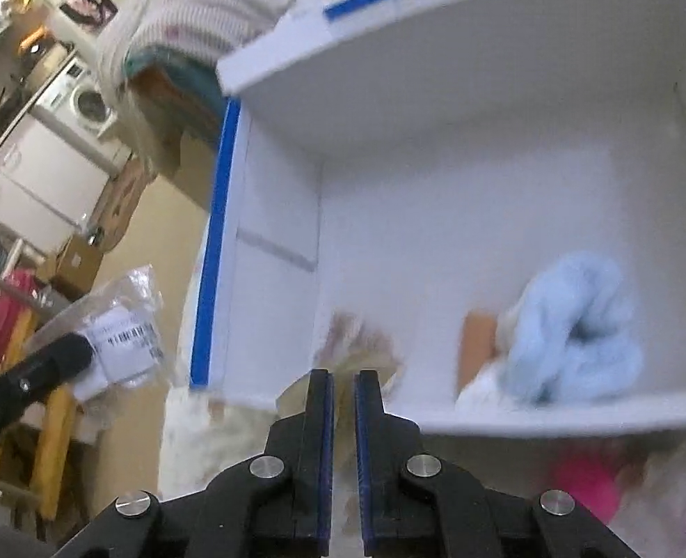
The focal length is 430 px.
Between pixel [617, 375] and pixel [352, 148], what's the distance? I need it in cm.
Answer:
roughly 28.5 cm
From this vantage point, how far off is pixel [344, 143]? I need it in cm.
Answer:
36.6 cm or so.
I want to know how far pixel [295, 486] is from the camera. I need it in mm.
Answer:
That's 78 mm.
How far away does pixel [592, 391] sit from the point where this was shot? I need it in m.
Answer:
It's about 0.186 m away.
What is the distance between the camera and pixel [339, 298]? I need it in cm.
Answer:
Close to 35.0 cm.
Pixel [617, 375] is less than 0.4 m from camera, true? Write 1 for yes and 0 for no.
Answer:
1
